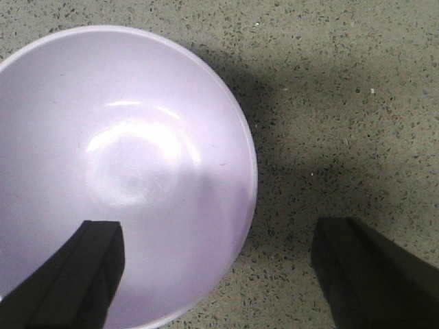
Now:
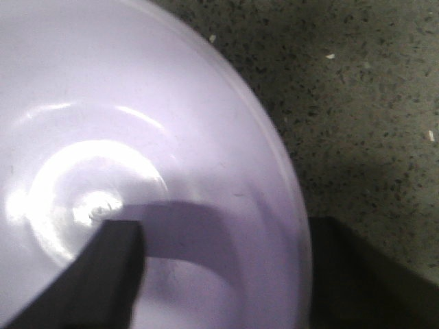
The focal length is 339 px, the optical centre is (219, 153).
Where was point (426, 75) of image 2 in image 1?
[343, 104]
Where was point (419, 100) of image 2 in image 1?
[339, 119]
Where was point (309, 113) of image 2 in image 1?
[270, 123]
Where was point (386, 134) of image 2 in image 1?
[319, 139]
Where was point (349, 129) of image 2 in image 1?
[295, 134]
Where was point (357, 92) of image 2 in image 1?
[301, 112]
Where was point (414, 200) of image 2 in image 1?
[336, 182]
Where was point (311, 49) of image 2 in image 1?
[273, 84]
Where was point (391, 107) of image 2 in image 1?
[322, 122]
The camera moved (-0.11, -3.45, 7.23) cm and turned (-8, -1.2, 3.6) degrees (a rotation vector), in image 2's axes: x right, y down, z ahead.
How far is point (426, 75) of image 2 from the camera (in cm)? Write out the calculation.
Match in image 1: (343, 104)
Lens distortion: small
With the camera's turn undone = (343, 104) rotated by (8, 1.2, -3.6) degrees = (350, 45)
Parallax in x = 350 - 426 = -76 px
Pixels from centre = 350 - 219 = 131 px
Depth = (focal length × move right - pixels from centre × move ahead) / parallax = (339 × (-0.11) - 131 × 7.23) / (-76) = (-37.29 - 947.13) / (-76) = -984.42 / (-76) = 13.0 cm
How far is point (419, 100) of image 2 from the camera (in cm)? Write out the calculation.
Match in image 1: (339, 119)
Lens distortion: small
With the camera's turn undone = (339, 119) rotated by (8, 1.2, -3.6) degrees = (346, 62)
Parallax in x = 346 - 419 = -73 px
Pixels from centre = 346 - 219 = 127 px
Depth = (focal length × move right - pixels from centre × move ahead) / parallax = (339 × (-0.11) - 127 × 7.23) / (-73) = (-37.29 - 918.21) / (-73) = -955.5 / (-73) = 13.1 cm
